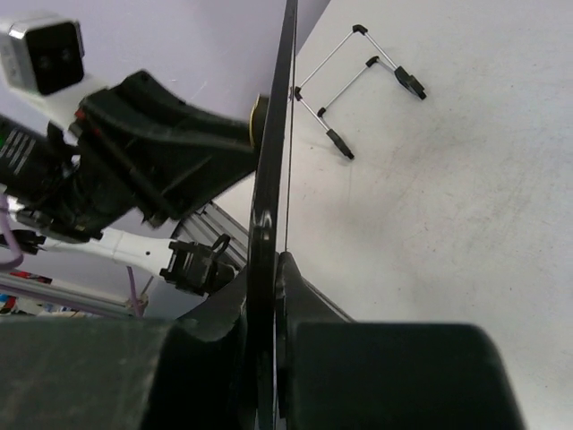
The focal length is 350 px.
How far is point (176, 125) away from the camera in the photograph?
25.2 cm

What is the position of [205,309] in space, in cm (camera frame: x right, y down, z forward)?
(-2.0, 2.2, 8.6)

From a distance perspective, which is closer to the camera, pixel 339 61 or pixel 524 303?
pixel 524 303

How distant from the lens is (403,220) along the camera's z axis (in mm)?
489

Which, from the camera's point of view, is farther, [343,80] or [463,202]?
[343,80]

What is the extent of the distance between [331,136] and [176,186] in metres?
0.415

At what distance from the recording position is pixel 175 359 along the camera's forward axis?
0.121 ft

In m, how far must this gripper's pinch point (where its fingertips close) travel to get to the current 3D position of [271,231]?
0.068

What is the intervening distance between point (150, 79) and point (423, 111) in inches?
16.76

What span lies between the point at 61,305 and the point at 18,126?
66.4 centimetres

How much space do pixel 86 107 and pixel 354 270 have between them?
1.304ft

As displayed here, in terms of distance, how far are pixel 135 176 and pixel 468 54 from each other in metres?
0.526

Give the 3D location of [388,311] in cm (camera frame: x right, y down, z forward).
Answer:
(13.1, 11.7, 45.1)

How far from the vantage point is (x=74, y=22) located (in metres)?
0.230

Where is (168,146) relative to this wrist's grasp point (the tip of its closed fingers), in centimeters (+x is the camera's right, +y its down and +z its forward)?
(-7.1, -6.5, 8.1)

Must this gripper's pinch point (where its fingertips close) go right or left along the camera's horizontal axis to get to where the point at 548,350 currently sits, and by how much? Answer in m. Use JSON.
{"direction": "right", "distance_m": 0.254}

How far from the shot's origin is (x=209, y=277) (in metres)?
0.591

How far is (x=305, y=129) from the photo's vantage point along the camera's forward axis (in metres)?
0.728

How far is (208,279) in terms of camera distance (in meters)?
0.592

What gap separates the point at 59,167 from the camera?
0.282 m

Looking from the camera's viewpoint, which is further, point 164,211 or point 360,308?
point 360,308

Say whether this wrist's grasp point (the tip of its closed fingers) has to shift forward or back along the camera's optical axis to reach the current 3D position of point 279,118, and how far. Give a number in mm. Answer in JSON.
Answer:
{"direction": "back", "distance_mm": 42}

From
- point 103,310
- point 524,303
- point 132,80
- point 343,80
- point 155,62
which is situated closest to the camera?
point 132,80

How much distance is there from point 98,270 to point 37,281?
124 millimetres

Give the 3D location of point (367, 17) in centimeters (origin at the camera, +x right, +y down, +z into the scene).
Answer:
(17.2, -43.2, 74.1)

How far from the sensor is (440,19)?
594 millimetres

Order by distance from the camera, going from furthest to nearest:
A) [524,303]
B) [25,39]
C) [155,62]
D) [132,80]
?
[155,62] > [524,303] > [132,80] > [25,39]
